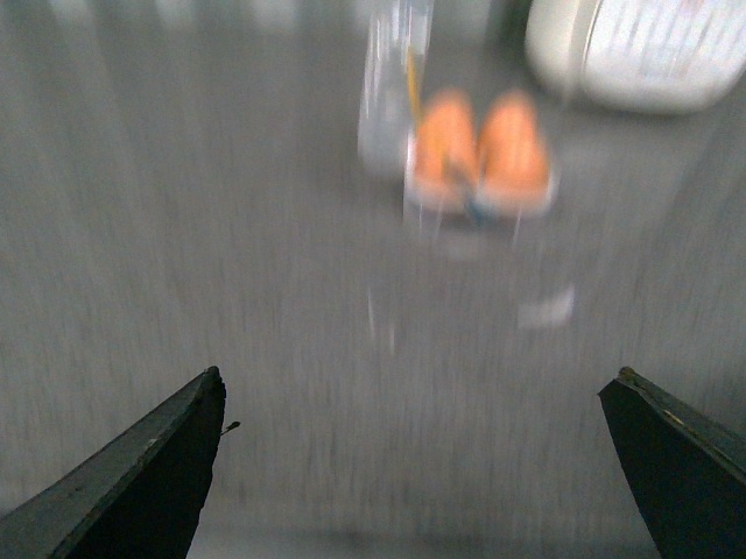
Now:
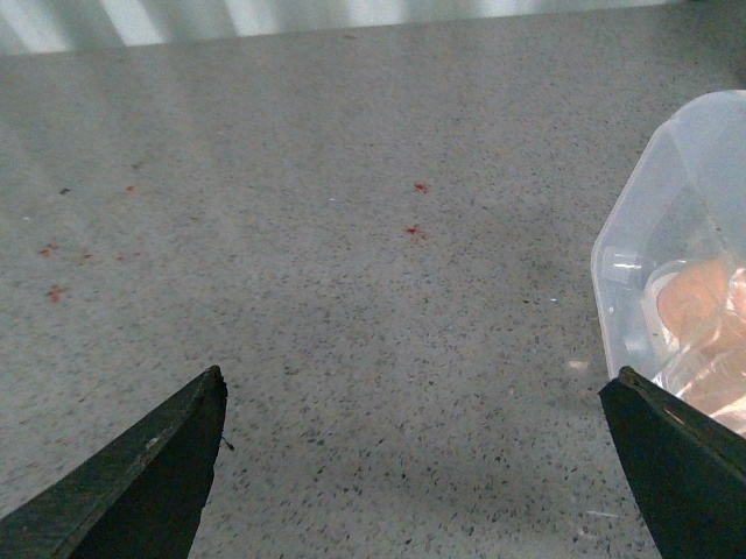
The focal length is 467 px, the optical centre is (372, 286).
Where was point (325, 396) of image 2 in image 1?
[182, 190]
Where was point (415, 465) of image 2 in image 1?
[239, 221]
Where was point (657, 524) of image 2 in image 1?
on the gripper
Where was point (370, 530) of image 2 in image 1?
[198, 248]
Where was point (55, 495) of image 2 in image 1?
on the gripper
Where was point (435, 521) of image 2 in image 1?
[246, 245]
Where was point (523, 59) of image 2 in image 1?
hidden
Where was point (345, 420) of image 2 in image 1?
[194, 201]
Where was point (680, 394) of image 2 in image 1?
[407, 164]
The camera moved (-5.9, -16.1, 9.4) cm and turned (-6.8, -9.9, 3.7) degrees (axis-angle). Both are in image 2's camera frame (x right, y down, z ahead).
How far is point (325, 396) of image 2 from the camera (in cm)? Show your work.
In image 1: (182, 190)
Lens distortion: small
Corrected for the turn = (182, 190) rotated by (6.8, 9.9, -3.7) degrees = (259, 147)
Shift in y = 147 - 396 = -249 px
Pixels from centre = 147 - 286 = -139 px
Depth = (focal length × move down - pixels from centre × move ahead) / shift = (467 × (-16.1) - (-139) × 9.4) / (-249) = (-7518.7 - (-1306.6)) / (-249) = -6212.1 / (-249) = 24.9 cm
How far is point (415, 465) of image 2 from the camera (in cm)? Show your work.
In image 1: (239, 221)
Lens distortion: small
Corrected for the turn = (239, 221) rotated by (6.8, 9.9, -3.7) degrees = (315, 173)
Shift in y = 173 - 465 = -292 px
Pixels from centre = 173 - 286 = -113 px
Depth = (focal length × move down - pixels from centre × move ahead) / shift = (467 × (-16.1) - (-113) × 9.4) / (-292) = (-7518.7 - (-1062.2)) / (-292) = -6456.5 / (-292) = 22.1 cm
